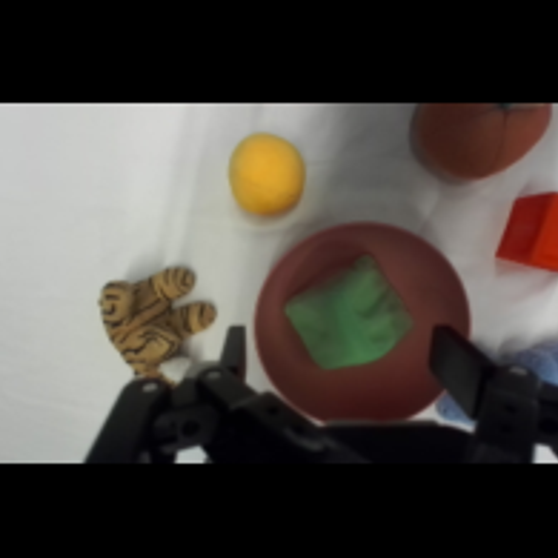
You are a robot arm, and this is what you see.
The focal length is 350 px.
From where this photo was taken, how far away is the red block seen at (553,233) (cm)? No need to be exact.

28 centimetres

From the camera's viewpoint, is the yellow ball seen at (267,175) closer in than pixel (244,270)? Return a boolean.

True

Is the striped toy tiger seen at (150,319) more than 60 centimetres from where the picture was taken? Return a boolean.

False

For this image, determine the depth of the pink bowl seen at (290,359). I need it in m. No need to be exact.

0.32 metres

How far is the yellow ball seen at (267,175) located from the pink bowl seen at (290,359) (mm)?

166 millimetres

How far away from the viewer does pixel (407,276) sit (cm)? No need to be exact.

32 centimetres

